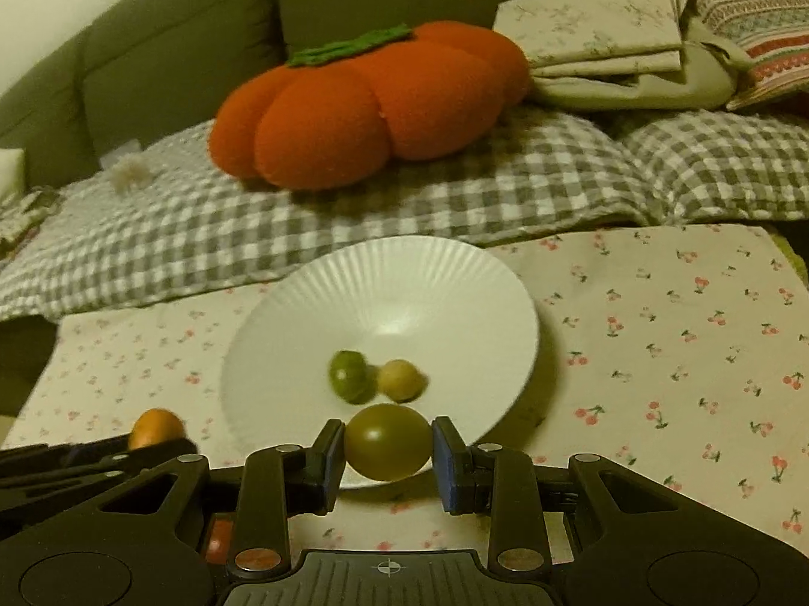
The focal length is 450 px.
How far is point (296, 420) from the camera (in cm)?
27.9
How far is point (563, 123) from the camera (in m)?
0.45
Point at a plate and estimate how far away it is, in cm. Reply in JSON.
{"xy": [435, 303], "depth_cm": 32.6}
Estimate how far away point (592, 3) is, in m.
0.44
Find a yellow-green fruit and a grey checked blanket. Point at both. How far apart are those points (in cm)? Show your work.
Yellow-green fruit: at (388, 441), depth ≈ 12.9 cm
Grey checked blanket: at (545, 173), depth ≈ 37.9 cm
Gap in the image plane ≈ 22.2 cm
Depth gap = 37.9 - 12.9 = 25.0 cm
Straight-line distance = √(gap in the image plane² + depth gap²) = √(22.2² + 25.0²) = 33.4 cm
